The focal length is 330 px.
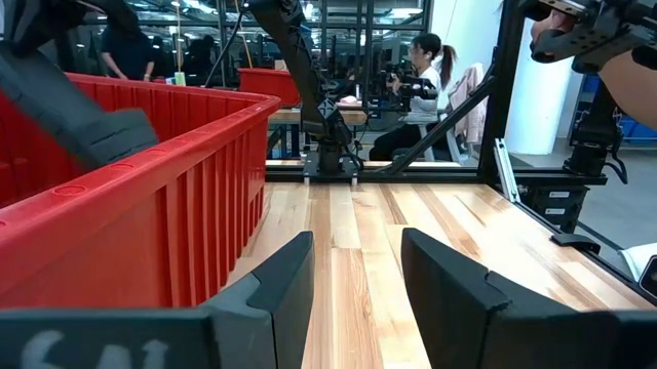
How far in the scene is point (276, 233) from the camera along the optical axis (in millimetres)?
548

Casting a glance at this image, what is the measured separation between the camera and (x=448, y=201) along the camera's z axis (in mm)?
693

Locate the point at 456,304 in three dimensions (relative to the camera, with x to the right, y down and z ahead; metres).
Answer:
(0.027, 0.025, 0.070)

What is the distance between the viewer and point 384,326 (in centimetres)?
35.0

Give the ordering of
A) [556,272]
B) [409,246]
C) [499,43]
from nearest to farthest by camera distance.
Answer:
1. [409,246]
2. [556,272]
3. [499,43]

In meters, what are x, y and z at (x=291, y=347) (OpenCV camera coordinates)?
(-0.009, 0.034, 0.071)

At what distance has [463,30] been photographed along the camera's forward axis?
3.995 meters

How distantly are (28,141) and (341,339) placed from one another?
60.8 centimetres

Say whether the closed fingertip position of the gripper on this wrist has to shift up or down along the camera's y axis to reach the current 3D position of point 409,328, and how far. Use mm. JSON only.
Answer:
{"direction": "down", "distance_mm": 128}

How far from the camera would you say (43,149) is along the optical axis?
0.566 m

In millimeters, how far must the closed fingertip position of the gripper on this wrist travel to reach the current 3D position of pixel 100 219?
98

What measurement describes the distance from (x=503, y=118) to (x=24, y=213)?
31.67 inches

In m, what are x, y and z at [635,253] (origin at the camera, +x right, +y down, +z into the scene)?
(0.410, 0.088, 0.442)

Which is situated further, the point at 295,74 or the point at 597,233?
the point at 597,233

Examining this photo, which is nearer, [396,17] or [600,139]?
[600,139]

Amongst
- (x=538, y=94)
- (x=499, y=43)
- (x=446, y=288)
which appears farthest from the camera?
(x=538, y=94)

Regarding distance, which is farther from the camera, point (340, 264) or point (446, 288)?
point (340, 264)

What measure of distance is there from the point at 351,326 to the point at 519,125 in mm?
4434

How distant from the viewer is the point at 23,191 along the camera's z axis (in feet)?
1.807

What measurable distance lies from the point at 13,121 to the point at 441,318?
2.347 ft

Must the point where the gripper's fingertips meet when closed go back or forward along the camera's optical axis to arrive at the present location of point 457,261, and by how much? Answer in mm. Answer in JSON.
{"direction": "back", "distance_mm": 30}

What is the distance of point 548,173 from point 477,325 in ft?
2.956

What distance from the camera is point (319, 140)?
755mm

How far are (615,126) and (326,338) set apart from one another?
0.782 m

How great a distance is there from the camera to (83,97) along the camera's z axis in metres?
0.386

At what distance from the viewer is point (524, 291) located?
6.5 cm

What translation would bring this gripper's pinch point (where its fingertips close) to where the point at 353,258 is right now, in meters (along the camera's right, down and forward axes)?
(0.022, 0.082, 0.367)
